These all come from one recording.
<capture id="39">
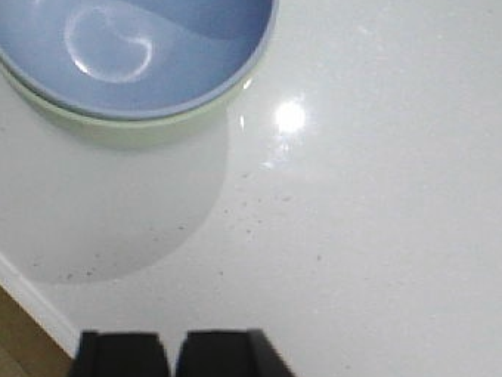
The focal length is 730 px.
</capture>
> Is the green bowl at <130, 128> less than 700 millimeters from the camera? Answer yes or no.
Yes
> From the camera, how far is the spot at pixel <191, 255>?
344 millimeters
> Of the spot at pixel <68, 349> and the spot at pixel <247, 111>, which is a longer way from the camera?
The spot at pixel <247, 111>
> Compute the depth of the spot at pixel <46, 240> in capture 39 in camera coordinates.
335 millimeters
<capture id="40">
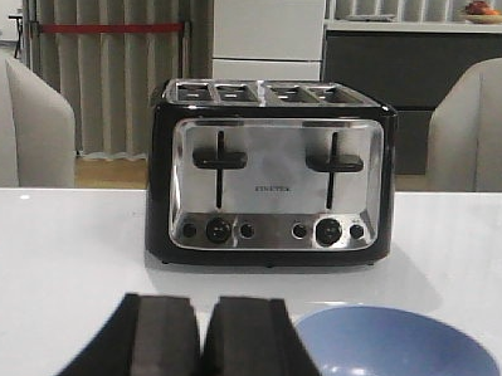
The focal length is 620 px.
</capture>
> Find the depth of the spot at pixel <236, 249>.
635 millimeters
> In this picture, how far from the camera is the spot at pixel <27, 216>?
789 millimeters
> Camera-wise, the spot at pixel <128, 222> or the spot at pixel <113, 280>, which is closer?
The spot at pixel <113, 280>
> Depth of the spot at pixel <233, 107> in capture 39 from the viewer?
383 millimeters
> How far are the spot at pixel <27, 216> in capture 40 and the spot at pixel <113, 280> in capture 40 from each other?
239 millimeters
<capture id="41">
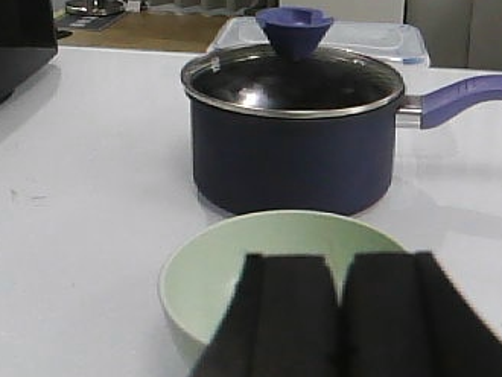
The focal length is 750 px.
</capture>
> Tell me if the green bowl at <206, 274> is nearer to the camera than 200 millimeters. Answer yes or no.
No
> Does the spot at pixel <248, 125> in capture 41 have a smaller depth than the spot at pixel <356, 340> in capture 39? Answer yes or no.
No
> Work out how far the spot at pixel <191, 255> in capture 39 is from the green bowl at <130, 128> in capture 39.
75 millimeters
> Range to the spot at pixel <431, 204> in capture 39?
377 millimeters
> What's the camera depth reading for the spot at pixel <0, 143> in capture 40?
1470 millimeters
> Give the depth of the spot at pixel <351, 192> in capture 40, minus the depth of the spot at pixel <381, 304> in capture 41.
548 millimeters
